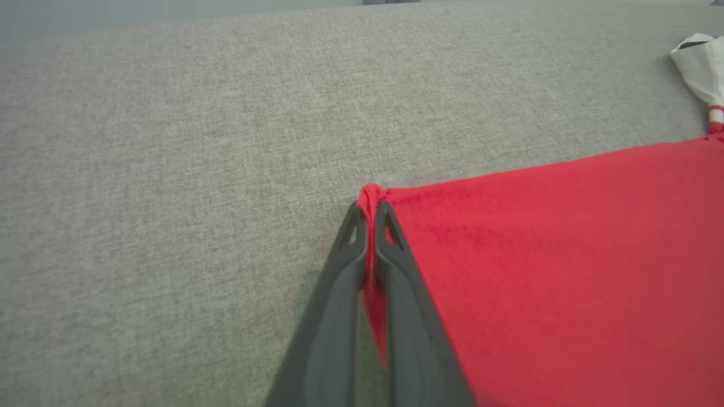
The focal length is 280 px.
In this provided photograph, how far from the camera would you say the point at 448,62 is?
0.547 feet

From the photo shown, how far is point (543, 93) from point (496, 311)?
0.136 meters

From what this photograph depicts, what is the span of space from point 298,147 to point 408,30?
4.60 inches

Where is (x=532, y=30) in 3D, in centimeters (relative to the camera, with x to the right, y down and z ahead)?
(12.6, -12.0, 19.9)

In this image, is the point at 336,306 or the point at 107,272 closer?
the point at 336,306

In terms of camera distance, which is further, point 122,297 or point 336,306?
point 122,297

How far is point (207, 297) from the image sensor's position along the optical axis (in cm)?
9.8

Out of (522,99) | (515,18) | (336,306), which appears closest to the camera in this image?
(336,306)

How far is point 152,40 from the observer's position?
151 mm

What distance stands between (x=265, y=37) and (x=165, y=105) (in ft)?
0.230

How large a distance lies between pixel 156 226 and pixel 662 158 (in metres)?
0.261

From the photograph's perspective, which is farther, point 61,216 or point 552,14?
point 552,14

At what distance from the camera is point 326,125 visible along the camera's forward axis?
0.440 ft

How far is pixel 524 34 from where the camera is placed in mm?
194

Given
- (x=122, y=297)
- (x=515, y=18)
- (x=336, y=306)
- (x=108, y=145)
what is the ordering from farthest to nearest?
(x=515, y=18)
(x=108, y=145)
(x=122, y=297)
(x=336, y=306)

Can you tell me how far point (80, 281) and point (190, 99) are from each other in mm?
89

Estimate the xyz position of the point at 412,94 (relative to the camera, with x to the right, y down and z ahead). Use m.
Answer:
(0.028, -0.054, 0.151)

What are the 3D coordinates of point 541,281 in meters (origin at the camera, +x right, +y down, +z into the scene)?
(0.074, 0.037, 0.112)

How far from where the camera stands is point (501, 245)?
0.117m

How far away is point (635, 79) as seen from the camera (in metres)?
0.187

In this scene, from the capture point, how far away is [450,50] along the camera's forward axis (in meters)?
0.173

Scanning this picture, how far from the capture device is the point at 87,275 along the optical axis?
9.5 cm

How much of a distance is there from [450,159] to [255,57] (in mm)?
119
